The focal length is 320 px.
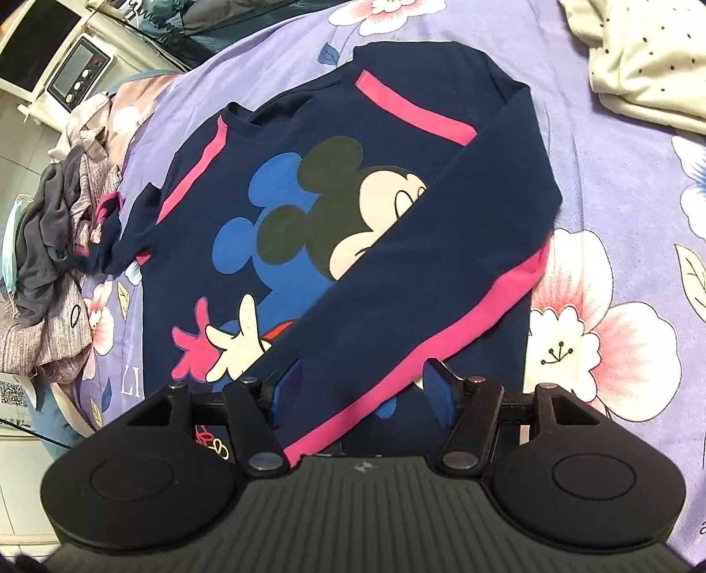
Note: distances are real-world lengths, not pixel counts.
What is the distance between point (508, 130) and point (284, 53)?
1.148 feet

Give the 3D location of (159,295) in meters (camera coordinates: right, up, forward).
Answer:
(-0.234, -0.011, 0.331)

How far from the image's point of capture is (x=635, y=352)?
14.9 cm

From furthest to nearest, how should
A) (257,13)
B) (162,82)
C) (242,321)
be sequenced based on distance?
(257,13) → (162,82) → (242,321)

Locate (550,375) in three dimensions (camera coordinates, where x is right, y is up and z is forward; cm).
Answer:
(11.5, -5.5, 17.1)

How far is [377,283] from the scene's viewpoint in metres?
0.22

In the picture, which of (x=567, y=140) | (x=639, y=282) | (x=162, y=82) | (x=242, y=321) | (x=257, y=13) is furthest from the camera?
(x=257, y=13)

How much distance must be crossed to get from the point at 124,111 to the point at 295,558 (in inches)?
33.02

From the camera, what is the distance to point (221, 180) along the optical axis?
0.33 meters

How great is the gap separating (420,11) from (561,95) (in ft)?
0.73

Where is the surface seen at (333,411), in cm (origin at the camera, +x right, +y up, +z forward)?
(-1.9, -8.8, 21.8)

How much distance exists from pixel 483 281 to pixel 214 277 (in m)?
0.24

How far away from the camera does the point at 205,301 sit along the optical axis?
29.7 cm

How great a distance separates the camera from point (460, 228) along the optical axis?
0.688ft

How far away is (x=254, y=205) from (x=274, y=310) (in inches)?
4.34

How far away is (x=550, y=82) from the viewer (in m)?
0.21

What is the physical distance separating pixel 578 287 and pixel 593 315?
2.1 cm

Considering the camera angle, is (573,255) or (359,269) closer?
(573,255)

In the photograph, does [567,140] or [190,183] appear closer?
[567,140]

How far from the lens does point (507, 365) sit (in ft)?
0.59

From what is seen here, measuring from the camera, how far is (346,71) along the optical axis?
0.30m

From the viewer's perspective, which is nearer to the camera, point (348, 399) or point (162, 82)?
point (348, 399)

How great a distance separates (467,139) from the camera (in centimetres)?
22.7
